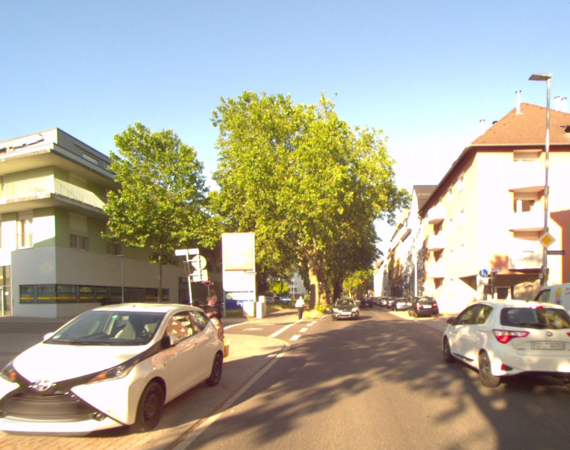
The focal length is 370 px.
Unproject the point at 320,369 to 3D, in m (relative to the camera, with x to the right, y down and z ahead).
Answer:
(0.84, 3.36, 8.22)

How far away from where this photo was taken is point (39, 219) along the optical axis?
30.5m

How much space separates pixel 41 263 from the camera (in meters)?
30.0

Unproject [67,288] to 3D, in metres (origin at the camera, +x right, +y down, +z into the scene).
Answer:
(-15.98, 5.07, 30.42)

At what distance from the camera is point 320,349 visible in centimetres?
1132

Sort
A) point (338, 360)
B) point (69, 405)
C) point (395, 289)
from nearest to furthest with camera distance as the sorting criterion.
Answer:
1. point (69, 405)
2. point (338, 360)
3. point (395, 289)

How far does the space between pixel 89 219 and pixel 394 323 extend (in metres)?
25.9

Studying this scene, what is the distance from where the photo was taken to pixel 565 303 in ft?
24.2

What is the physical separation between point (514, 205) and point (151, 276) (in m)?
35.3

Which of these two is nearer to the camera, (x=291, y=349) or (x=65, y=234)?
(x=291, y=349)

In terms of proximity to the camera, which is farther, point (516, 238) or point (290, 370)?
point (516, 238)

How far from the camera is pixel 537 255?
74.4 ft

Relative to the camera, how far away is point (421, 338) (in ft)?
42.6

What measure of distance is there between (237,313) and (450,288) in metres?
18.8

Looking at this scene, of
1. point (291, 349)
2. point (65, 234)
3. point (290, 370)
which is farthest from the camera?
point (65, 234)

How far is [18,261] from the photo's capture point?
103 ft

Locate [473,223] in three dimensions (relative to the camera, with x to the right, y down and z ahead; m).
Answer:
(13.65, -0.21, 25.74)

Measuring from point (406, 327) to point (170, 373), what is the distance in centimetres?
1491

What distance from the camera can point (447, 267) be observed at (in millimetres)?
32349

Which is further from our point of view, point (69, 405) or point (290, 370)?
point (290, 370)

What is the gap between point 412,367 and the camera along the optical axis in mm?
7688

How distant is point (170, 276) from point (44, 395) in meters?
43.0

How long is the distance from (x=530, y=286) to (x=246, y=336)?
68.7 ft
